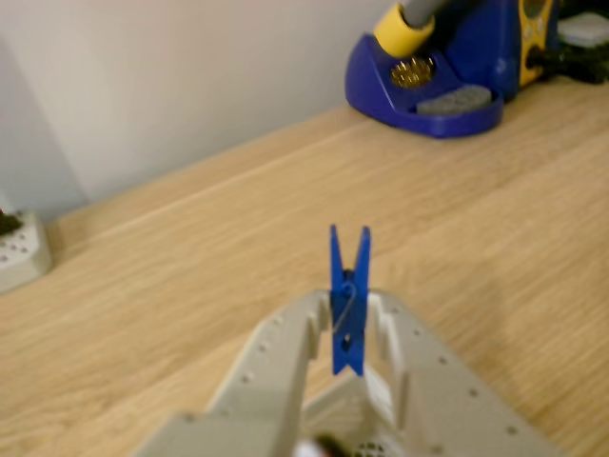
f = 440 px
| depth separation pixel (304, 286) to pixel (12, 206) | 11.2 cm |
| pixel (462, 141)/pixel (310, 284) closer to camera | Pixel (310, 284) |
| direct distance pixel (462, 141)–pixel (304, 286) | 18.4 cm |
